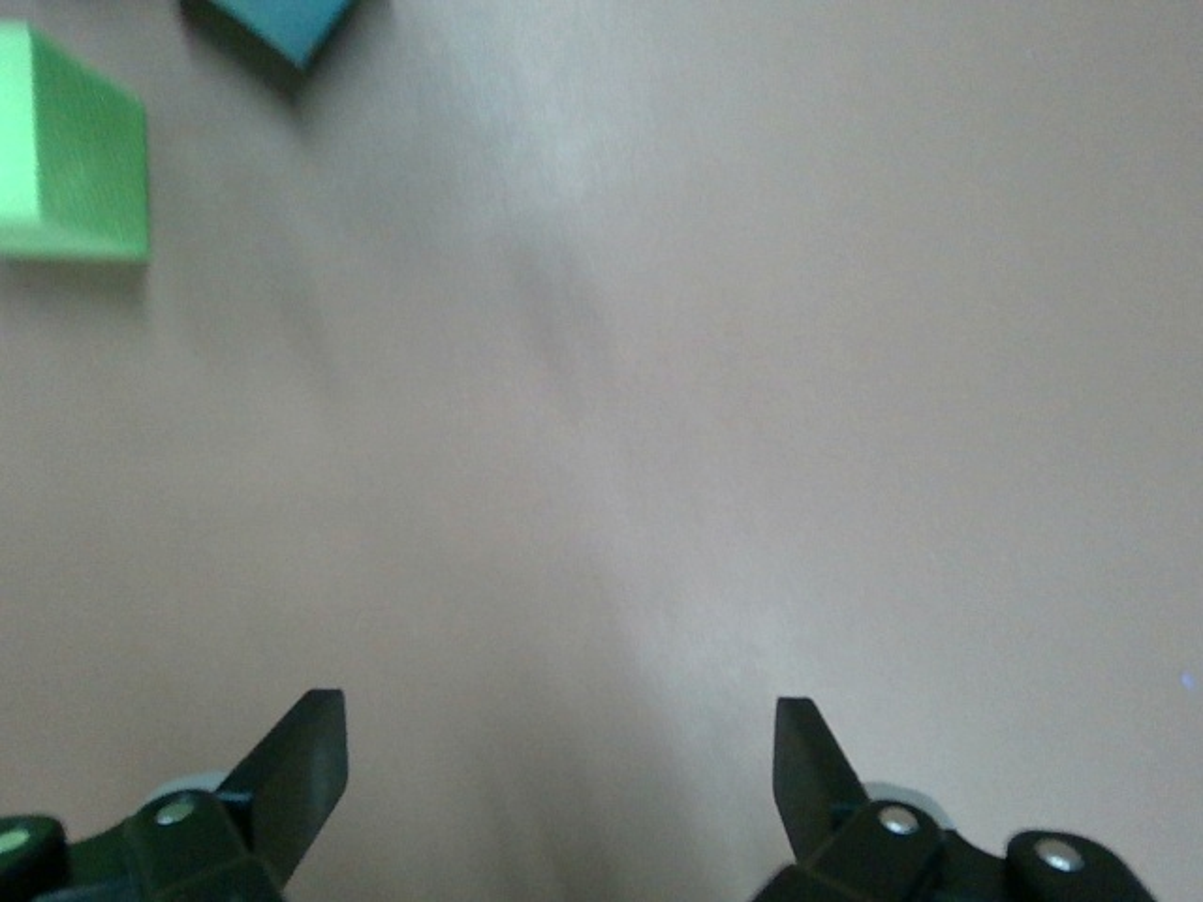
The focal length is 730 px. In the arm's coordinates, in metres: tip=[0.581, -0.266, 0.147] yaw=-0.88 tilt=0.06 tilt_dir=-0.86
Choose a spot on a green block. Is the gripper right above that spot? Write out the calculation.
Green block: pixel (72, 130)
Going straight down, the gripper lands at: (564, 572)
Gap right in the picture ≈ -0.165 m
Gap up in the picture ≈ 0.172 m
Picture right, in the arm's axes = (cos(yaw), sin(yaw)) = (cos(-0.88), sin(-0.88)) = (0.637, -0.771)
Picture up, in the arm's axes = (-sin(yaw), cos(yaw)) = (0.771, 0.637)
Move = gap right × picture right + gap up × picture up = -0.165 × (0.637, -0.771) + 0.172 × (0.771, 0.637) = (0.028, 0.237) m
New position = tip + move = (0.581, -0.266) + (0.028, 0.237) = (0.609, -0.029) m
Distance to move = √(0.028² + 0.237²) = 0.239 m
Lined up (within 0.02 m)? 0.239 ≥ 0.02, so no
